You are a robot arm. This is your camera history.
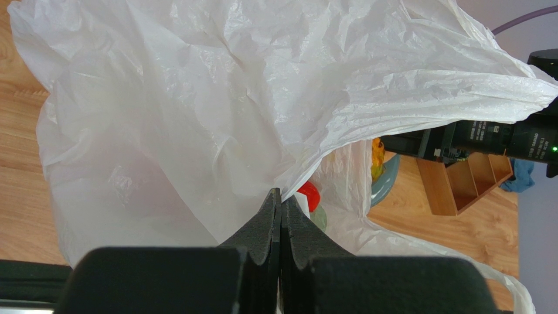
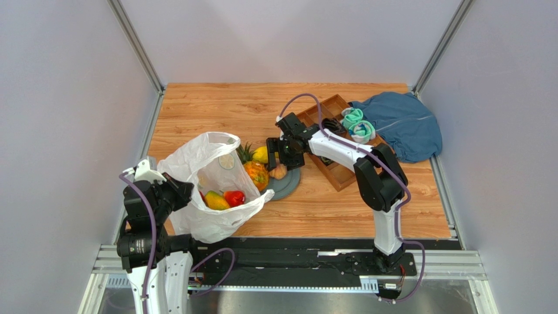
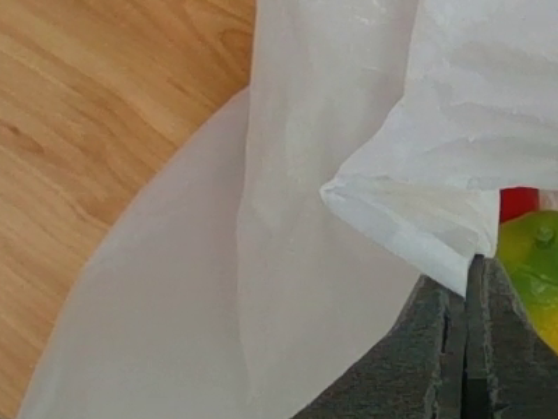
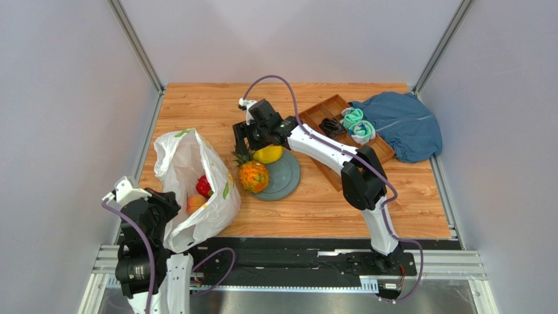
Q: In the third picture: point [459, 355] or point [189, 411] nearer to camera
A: point [459, 355]
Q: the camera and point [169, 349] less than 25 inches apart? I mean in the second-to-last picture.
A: yes
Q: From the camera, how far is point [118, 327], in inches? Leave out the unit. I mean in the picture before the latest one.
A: 13.7
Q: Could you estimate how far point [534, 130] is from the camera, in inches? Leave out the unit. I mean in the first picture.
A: 11.8
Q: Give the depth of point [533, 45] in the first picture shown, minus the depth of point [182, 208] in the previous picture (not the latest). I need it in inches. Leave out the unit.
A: 16.6
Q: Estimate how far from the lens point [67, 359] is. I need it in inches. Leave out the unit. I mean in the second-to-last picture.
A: 13.5
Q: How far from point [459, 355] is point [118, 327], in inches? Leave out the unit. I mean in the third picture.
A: 10.1
